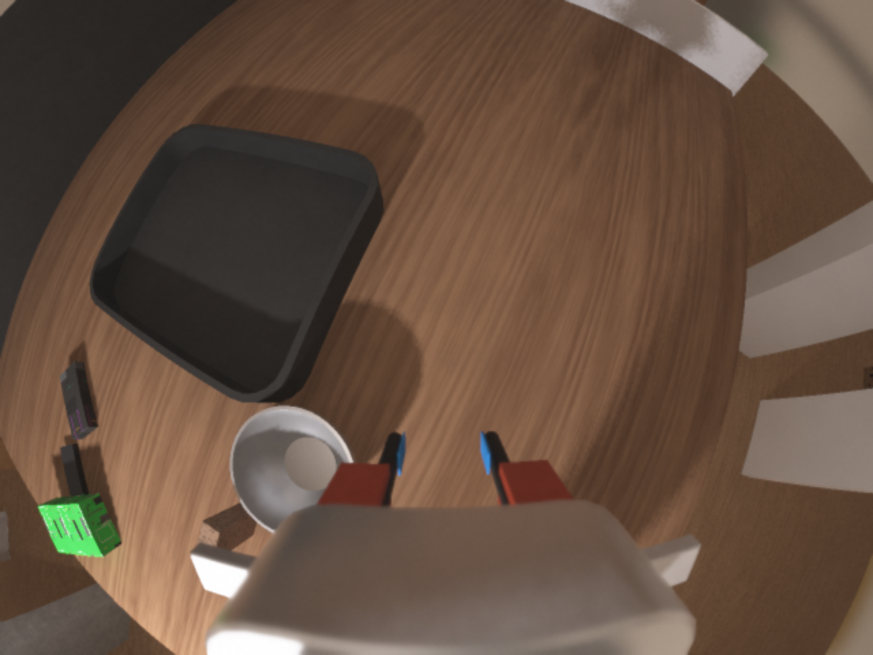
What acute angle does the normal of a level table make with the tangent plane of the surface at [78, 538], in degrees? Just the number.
80

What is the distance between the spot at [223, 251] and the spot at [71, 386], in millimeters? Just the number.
306

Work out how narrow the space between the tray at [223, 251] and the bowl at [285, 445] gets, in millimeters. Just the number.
10

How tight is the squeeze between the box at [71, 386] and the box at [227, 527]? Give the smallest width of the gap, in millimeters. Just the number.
251

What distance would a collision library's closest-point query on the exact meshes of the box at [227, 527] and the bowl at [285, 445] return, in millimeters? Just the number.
21

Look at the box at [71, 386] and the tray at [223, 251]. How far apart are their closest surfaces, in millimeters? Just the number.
103

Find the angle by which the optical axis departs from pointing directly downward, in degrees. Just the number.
12

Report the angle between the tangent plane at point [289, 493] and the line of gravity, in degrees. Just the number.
45

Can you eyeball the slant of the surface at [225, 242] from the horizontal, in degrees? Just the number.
0

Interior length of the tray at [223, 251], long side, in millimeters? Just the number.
319

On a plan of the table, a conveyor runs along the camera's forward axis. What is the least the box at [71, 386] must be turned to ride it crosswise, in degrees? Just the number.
61

